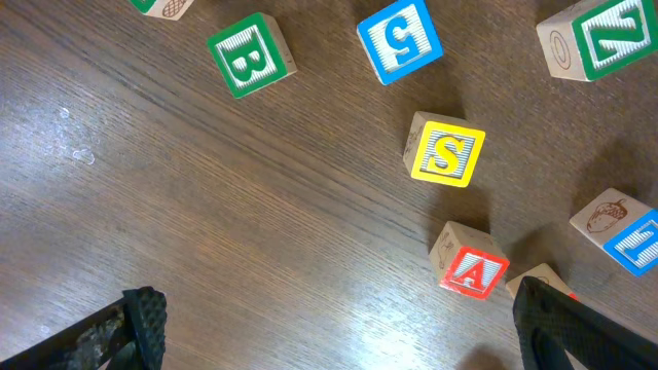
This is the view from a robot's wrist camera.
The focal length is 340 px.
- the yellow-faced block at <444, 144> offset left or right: 5.7 centimeters to the right
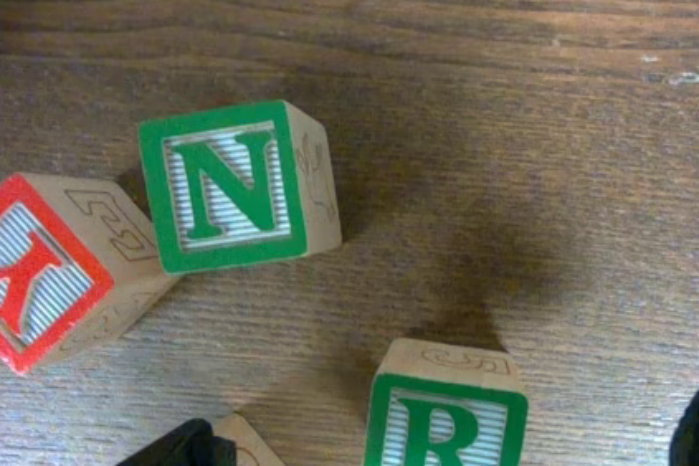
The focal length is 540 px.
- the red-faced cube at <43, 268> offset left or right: 7.6 centimeters to the left
